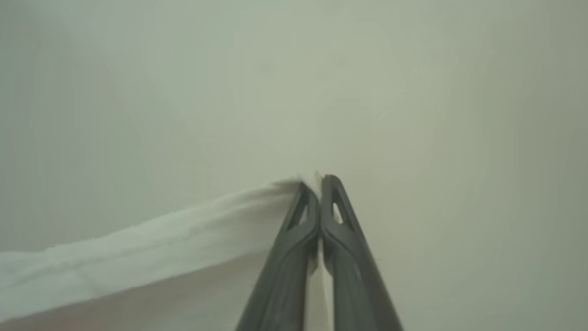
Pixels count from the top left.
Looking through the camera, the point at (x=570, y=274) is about 38 centimetres away.
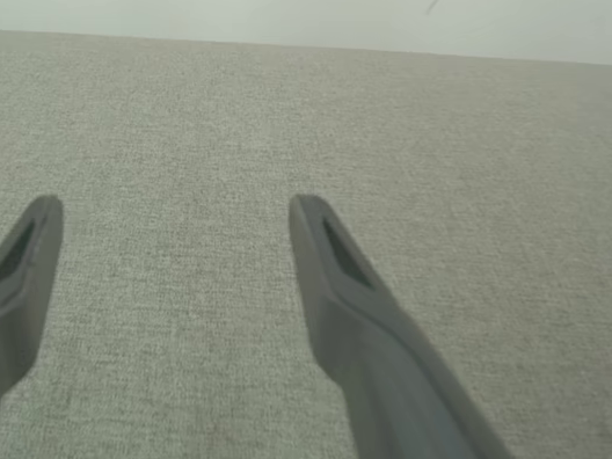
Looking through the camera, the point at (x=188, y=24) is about 58 centimetres away.
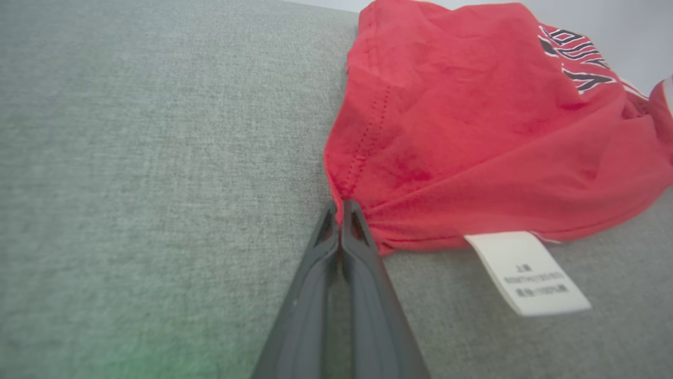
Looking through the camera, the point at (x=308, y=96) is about 13 centimetres away.
